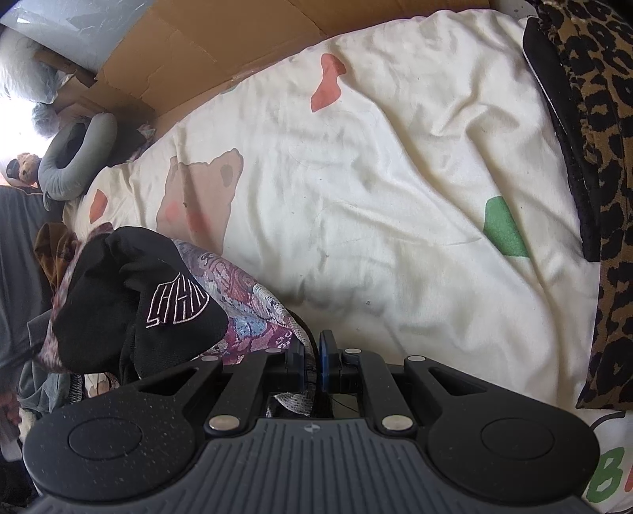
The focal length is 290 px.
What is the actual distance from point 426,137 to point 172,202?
338mm

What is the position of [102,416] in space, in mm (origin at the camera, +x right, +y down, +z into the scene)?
(-49, 34, 49)

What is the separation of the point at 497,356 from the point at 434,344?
40 millimetres

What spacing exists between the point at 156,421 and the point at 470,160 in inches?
8.26

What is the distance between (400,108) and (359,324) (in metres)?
0.178

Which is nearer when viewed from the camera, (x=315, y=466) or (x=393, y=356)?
(x=315, y=466)

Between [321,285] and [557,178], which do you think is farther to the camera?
[321,285]

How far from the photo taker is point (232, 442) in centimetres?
5.0

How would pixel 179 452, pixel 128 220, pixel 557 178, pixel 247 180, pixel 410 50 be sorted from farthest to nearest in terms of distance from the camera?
1. pixel 128 220
2. pixel 247 180
3. pixel 410 50
4. pixel 557 178
5. pixel 179 452

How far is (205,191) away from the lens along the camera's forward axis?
33.7cm

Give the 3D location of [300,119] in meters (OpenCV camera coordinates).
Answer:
(-0.014, -0.156, 0.279)

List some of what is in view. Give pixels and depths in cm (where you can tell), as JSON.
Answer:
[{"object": "cream duvet", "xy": [396, 198], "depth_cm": 20.1}, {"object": "black garment", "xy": [131, 301]}]

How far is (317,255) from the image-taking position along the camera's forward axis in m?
0.229

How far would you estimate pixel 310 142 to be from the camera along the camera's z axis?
0.860 feet

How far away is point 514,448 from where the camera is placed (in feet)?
0.136

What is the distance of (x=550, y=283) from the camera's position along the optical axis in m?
0.129

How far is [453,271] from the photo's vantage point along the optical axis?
0.166m

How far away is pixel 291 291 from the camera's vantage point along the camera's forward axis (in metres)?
0.232
